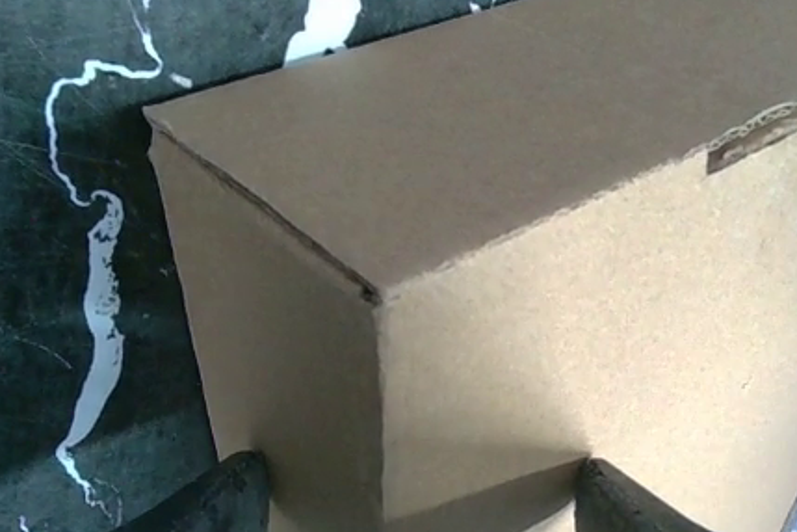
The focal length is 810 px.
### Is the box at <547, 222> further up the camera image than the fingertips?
yes

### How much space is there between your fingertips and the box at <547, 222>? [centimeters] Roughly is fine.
approx. 6 centimetres

